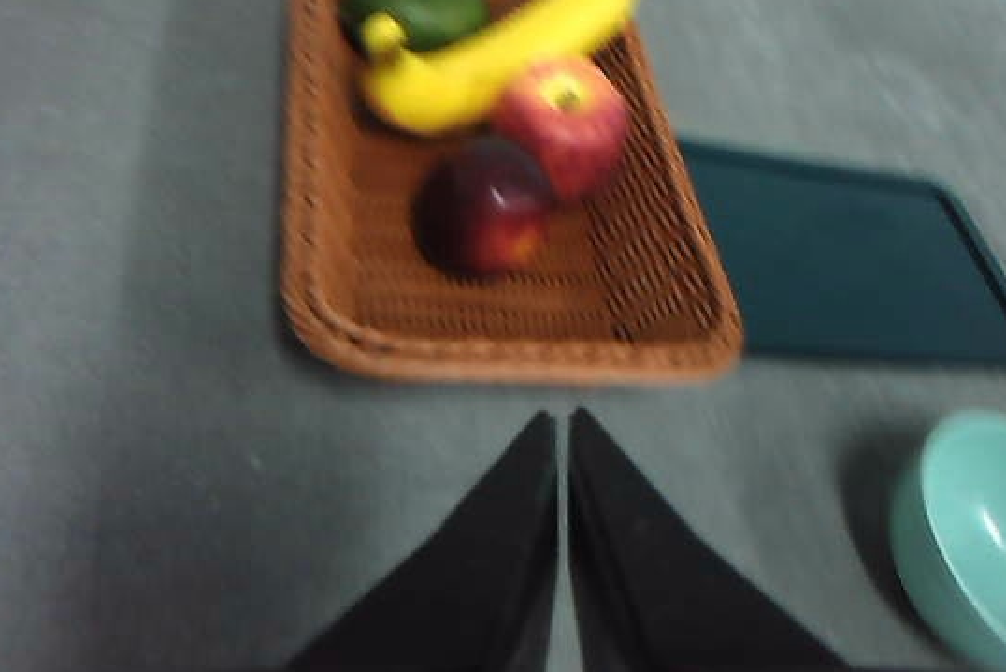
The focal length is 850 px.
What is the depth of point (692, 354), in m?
0.36
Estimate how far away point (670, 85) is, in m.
0.59
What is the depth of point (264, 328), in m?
0.36
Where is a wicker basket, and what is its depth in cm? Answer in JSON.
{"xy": [326, 334], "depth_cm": 30.0}
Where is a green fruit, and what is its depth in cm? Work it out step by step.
Pixel: (417, 2)
Edges: (339, 6), (488, 6)
Size in pixels = 488 - 339 = 149 px
Real size: about 8.0 cm
Depth = focal length * real size / size in pixels = 850 * 8.0 / 149 = 45.6 cm
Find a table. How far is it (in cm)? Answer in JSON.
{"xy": [122, 397], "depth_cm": 32.1}
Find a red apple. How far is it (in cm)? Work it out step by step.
Pixel: (565, 126)
Edges: (523, 75), (614, 169)
Size in pixels = sqrt((614 - 523)^2 + (169 - 75)^2) = 131 px
Real size: about 6.5 cm
Depth = focal length * real size / size in pixels = 850 * 6.5 / 131 = 42.2 cm
